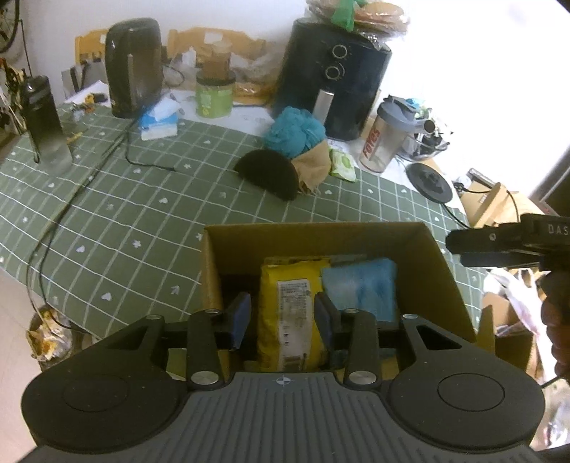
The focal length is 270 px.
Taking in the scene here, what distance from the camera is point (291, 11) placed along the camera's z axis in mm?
658

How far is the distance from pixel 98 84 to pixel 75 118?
23.4cm

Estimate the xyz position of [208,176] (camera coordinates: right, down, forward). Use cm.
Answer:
(-14.2, -10.2, 47.8)

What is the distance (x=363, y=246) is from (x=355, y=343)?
0.23m

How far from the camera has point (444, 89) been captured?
708mm

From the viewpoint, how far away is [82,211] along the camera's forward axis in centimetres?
37.6

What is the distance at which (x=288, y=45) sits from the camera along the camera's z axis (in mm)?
502

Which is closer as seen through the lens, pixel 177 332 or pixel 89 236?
pixel 177 332

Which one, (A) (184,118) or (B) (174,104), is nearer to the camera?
(B) (174,104)

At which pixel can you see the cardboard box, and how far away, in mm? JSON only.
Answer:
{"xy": [441, 271], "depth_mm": 264}

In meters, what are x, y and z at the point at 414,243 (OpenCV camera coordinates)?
(0.158, 0.014, 0.299)

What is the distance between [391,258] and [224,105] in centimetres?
50.3

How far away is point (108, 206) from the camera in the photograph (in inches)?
15.49

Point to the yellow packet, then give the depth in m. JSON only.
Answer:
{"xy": [291, 303], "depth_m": 0.248}

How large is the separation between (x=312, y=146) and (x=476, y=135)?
0.76 meters

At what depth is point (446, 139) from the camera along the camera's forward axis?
0.60 meters

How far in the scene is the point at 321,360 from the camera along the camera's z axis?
26.1 centimetres

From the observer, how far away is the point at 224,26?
733 mm

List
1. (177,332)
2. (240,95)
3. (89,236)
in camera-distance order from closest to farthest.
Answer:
(177,332)
(89,236)
(240,95)
